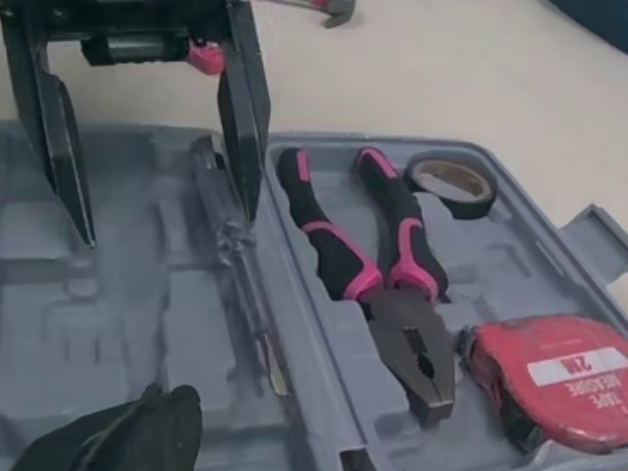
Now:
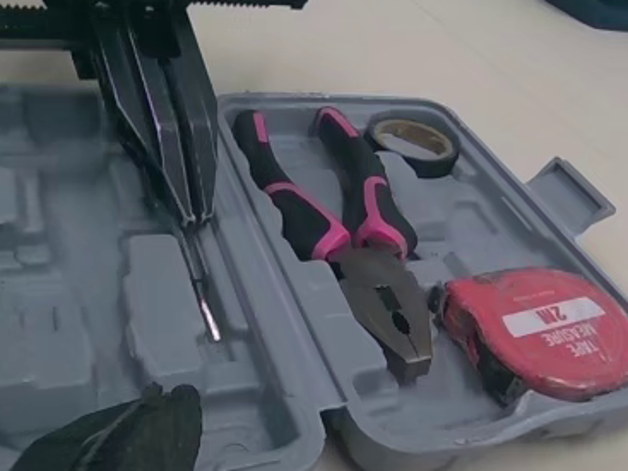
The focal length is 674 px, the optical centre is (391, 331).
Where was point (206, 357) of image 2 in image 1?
[235, 393]
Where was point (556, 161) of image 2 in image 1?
[592, 208]
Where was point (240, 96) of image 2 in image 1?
[284, 135]
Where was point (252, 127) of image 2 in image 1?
[295, 166]
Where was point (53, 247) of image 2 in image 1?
[101, 281]
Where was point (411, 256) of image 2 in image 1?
[441, 298]
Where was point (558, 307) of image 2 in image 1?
[584, 357]
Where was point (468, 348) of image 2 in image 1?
[492, 393]
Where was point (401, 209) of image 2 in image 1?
[434, 251]
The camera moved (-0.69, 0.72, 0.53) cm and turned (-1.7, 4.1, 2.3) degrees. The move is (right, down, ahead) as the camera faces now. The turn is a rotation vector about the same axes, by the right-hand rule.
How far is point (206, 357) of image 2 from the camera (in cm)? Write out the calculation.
In image 1: (235, 393)
Lens distortion: small
Corrected for the turn = (235, 393) rotated by (1.7, -4.1, -2.3) degrees = (186, 381)
Parallax in y = 381 − 357 = 24 px
Pixels from centre = 381 − 331 = 50 px
Depth = (focal length × move down − pixels from centre × move ahead) / parallax = (674 × 0.72 − 50 × 0.53) / 24 = (485.28 − 26.5) / 24 = 458.78 / 24 = 19.1 cm
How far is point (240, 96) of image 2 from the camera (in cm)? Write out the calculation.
In image 1: (284, 135)
Lens distortion: small
Corrected for the turn = (284, 135) rotated by (1.7, -4.1, -2.3) degrees = (224, 116)
Parallax in y = 116 − 96 = 20 px
Pixels from centre = 116 − 331 = -215 px
Depth = (focal length × move down − pixels from centre × move ahead) / parallax = (674 × 0.72 − (-215) × 0.53) / 20 = (485.28 − (-113.95)) / 20 = 599.23 / 20 = 30.0 cm
